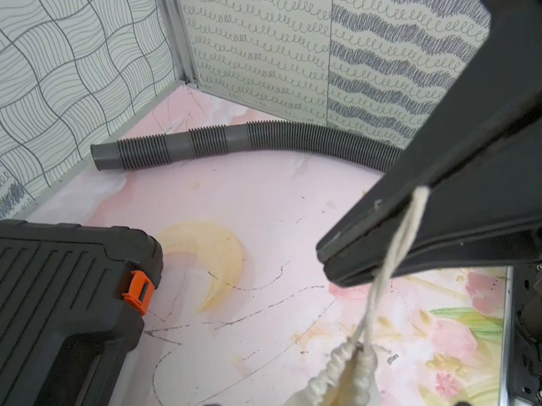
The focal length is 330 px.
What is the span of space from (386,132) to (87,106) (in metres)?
0.552

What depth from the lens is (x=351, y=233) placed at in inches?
3.66

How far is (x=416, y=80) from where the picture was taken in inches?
23.05

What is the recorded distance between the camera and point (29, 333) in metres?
0.383

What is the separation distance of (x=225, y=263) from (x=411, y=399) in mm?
303

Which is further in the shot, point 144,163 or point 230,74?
point 230,74

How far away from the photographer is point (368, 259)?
0.090m

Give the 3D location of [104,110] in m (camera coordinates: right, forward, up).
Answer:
(-0.292, 0.699, 0.153)

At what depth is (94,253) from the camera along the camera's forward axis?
0.437m

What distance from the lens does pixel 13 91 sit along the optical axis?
0.563m

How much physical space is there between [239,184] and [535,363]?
1.650ft

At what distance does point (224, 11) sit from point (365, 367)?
2.389 ft

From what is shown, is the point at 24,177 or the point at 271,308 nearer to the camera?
the point at 271,308

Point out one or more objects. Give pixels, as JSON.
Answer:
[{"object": "white cord", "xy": [402, 237]}]

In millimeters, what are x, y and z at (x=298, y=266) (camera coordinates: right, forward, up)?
(43, 492, -88)

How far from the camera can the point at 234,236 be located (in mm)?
536

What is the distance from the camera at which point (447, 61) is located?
21.15 inches

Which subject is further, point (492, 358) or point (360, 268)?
point (492, 358)
